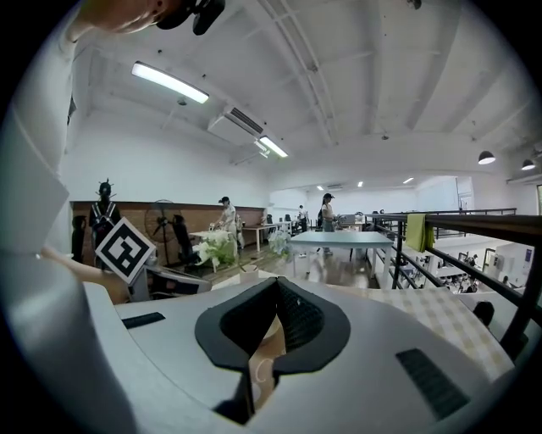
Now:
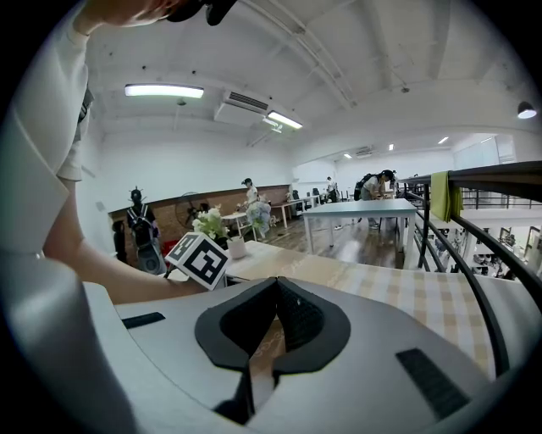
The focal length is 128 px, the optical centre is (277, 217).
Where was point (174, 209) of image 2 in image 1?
[144, 215]
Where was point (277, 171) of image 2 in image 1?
[254, 194]
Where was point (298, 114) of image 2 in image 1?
[285, 144]
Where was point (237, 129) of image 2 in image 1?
[225, 145]
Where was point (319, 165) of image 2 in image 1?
[293, 193]
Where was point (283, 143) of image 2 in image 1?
[264, 168]
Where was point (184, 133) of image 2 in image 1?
[171, 135]
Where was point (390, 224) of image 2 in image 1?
[360, 253]
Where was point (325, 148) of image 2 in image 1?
[304, 179]
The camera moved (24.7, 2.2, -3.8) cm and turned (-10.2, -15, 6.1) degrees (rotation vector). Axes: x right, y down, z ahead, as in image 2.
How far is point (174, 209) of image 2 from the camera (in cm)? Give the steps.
Match in image 1: (144, 215)
Lens distortion: too large to triangulate
Depth ≈ 237.0 cm
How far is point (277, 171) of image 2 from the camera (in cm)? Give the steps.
Match in image 1: (254, 194)
Lens distortion: small
With the camera's turn undone = (254, 194) rotated by (10.2, 15, -6.1) degrees = (284, 171)
Disparity in x = 284 − 277 = 7 px, too small to triangulate
Depth ≈ 439.7 cm
